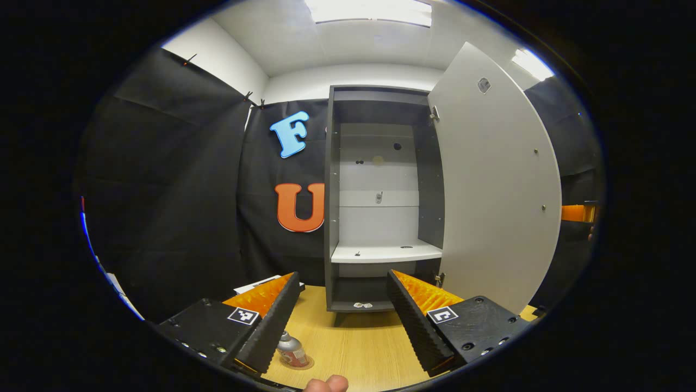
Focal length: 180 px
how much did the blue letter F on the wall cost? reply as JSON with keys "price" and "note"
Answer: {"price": null, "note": "can't tell the price from the photo"}
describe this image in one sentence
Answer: A fisheye view past two black-and-orange gripper fingers shows a tall grey cabinet with its door open on a wooden surface, a small bottle-like container near the left finger, a person's fingertips at the bottom edge, and a blue F and an orange-red U on a black backdrop.
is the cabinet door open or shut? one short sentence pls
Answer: The cabinet door is wide open.
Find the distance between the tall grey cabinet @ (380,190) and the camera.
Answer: About 717 mm
